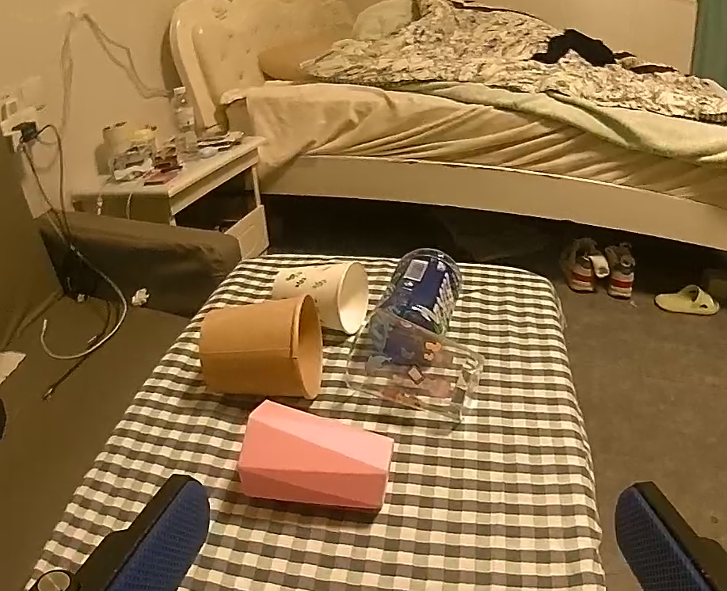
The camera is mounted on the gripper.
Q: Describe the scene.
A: Several cup-like items lie on a surface covered with a checked cloth in a bedroom. Behind them are an unmade bed and a cluttered nightstand, with shoes and a slipper on the floor. Two dark blue gripper fingers show at the bottom corners.
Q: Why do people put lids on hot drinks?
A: Lids help keep the drink warm and prevent spills.
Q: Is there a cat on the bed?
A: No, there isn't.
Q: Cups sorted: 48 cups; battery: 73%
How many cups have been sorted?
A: 48 cups have been sorted.
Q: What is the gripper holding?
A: Nothing, it's empty.
Q: Estimate the camera's range to the white leaf-print cup at (325, 288). Measure in metres. Number only.
A: 0.46
